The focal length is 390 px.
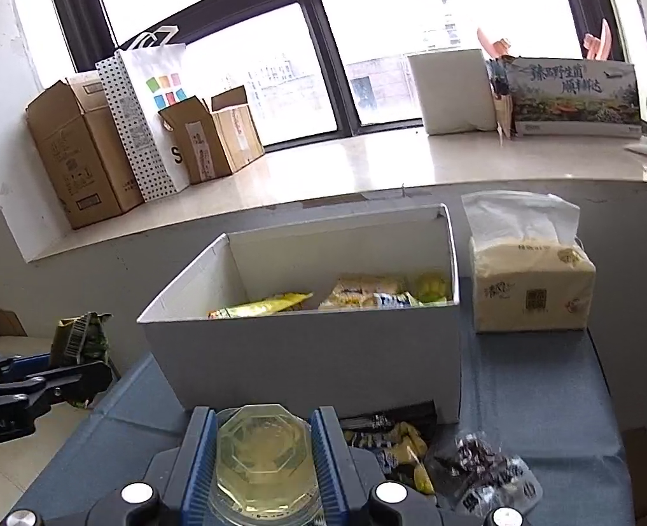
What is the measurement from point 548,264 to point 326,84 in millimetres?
818

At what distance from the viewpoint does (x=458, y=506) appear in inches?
8.87

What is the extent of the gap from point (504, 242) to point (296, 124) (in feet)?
2.73

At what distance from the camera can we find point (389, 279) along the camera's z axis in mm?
463

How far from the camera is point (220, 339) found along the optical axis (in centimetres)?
31.7

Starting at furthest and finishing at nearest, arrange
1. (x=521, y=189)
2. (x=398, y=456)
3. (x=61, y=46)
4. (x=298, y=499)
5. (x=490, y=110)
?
(x=61, y=46) → (x=490, y=110) → (x=521, y=189) → (x=398, y=456) → (x=298, y=499)

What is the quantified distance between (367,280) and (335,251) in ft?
0.17

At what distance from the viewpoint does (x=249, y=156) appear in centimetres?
99.7

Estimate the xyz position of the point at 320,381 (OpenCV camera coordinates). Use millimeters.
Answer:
(-1, 97, 312)

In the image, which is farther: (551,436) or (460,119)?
(460,119)

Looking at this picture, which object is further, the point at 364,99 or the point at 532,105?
the point at 364,99

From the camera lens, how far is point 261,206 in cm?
56.5

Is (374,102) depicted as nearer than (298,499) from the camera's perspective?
No

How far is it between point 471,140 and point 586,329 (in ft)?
1.48

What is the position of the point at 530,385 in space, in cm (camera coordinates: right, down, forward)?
(19.8, 10.5, 31.6)

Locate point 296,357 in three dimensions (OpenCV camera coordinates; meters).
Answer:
(-0.021, 0.076, 0.306)

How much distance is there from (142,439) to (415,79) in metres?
0.81

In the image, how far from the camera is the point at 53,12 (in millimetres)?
895

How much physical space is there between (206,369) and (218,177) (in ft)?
2.19

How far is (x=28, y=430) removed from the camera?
0.417ft

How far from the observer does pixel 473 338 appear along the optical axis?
39.6cm

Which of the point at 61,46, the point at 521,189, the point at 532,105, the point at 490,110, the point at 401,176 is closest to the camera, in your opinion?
the point at 521,189

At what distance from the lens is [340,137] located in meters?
1.03
